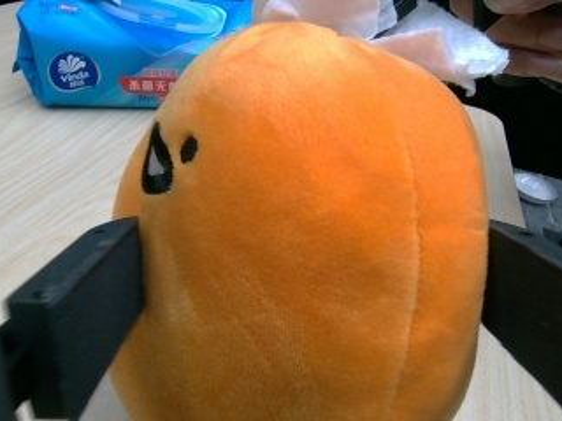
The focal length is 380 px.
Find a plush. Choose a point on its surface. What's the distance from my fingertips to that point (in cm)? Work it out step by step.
Where the fingertips would meet: at (305, 232), depth: about 11.2 cm
Plush: at (302, 190), depth: about 6.8 cm
Ahead = object depth - fingertip depth = 6.8 - 11.2 = -4.4 cm
Right of the fingertips: about -0.5 cm
Down from the fingertips: about -1.0 cm
Total distance = sqrt(ahead^2 + right^2 + down^2) = sqrt((-4.4)^2 + (-0.5)^2 + (-1.0)^2) = 4.5 cm
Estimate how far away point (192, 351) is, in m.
0.077
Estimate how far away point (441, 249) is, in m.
0.072
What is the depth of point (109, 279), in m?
0.070
